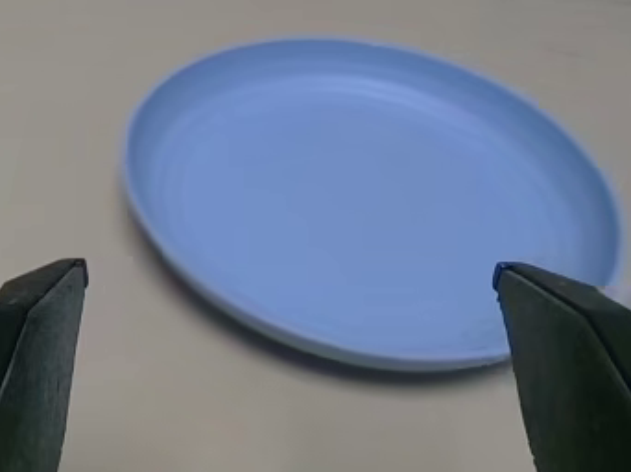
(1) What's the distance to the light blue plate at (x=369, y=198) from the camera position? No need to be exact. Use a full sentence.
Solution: The photo places the light blue plate at (x=369, y=198) at a depth of 298 mm.
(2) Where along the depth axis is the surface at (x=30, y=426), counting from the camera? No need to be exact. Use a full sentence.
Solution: Looking through the camera, the surface at (x=30, y=426) is about 89 mm away.
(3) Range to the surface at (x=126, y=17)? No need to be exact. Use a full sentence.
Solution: The camera is separated from the surface at (x=126, y=17) by 386 mm.
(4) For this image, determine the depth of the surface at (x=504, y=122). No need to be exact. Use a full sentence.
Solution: In camera coordinates, the surface at (x=504, y=122) has a depth of 329 mm.
